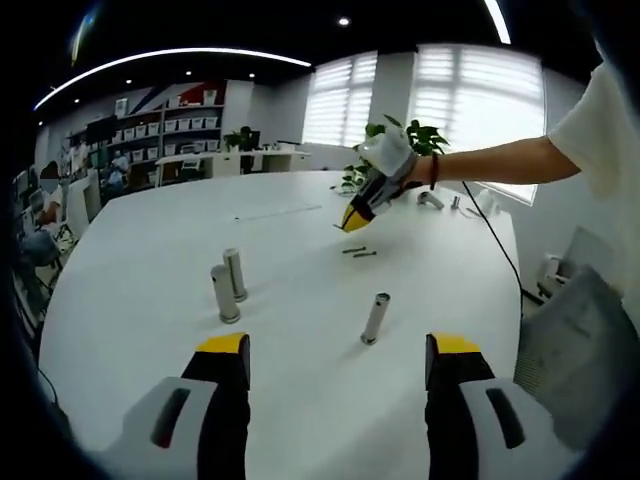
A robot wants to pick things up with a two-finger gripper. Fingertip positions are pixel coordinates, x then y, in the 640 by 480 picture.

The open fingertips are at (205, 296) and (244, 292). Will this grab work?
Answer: Yes

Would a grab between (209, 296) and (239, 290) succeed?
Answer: Yes

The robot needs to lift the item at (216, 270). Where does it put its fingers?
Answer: [[206, 298], [243, 290]]

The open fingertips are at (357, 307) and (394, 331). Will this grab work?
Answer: Yes

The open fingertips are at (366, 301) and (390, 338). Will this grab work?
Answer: Yes

